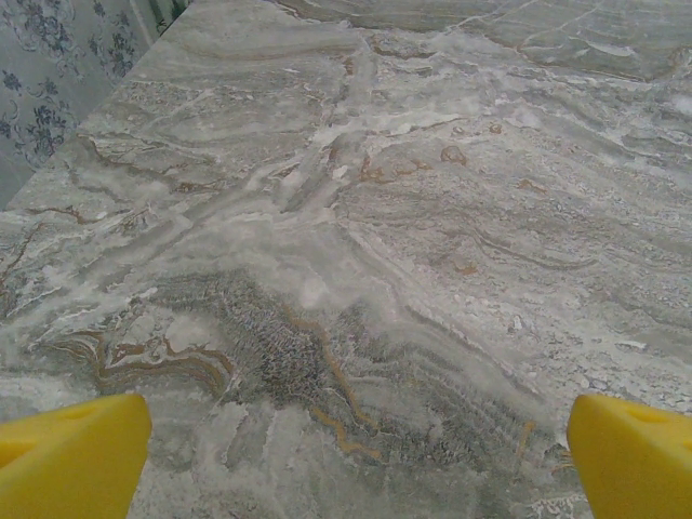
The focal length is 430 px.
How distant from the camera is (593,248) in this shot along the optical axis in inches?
7.25

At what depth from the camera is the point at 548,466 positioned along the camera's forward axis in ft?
0.439

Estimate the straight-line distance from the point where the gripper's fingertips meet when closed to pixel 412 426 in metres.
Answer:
0.059

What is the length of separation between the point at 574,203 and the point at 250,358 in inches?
6.42

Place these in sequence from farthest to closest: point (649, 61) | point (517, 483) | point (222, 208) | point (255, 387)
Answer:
point (649, 61) > point (222, 208) > point (255, 387) > point (517, 483)

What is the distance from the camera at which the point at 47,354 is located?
0.171 m

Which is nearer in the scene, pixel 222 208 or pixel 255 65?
pixel 222 208

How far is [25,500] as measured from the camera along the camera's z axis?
0.061 meters

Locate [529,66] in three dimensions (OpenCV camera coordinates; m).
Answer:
(0.117, -0.127, 0.275)

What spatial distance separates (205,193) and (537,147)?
0.178 m

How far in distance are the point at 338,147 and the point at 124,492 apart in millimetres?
192

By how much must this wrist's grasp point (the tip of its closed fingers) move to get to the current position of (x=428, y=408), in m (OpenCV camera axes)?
(0.026, 0.017, 0.055)

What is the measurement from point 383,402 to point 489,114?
181mm

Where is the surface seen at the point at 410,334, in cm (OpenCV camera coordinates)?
(2.3, 2.9, 16.5)

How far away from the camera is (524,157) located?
22.2cm

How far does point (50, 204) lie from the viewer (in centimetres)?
22.7

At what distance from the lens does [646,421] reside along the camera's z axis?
76mm

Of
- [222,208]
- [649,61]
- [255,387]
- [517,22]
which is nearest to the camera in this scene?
[255,387]

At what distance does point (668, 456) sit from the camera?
0.065 metres

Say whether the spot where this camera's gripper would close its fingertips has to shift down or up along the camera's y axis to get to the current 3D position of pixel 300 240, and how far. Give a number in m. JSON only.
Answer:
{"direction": "up", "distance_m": 0.044}

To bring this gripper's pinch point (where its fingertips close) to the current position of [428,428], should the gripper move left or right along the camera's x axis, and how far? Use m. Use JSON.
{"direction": "right", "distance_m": 0.025}

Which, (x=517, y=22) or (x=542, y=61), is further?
(x=517, y=22)

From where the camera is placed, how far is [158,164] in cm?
24.0

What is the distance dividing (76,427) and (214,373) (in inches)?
3.49

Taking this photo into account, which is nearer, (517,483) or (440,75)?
(517,483)

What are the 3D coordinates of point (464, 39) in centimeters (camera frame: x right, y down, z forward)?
(8.1, -15.9, 30.2)

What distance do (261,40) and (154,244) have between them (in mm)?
202
